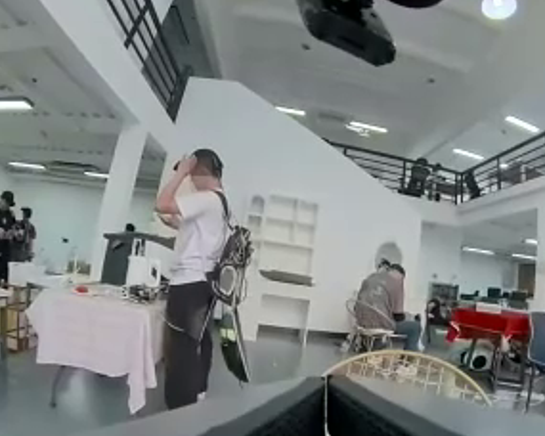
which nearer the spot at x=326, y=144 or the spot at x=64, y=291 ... the spot at x=64, y=291
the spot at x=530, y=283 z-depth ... 19ft
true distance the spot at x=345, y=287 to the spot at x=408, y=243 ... 4ft
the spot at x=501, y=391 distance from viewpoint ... 6ft
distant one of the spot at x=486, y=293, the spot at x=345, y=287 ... the spot at x=486, y=293
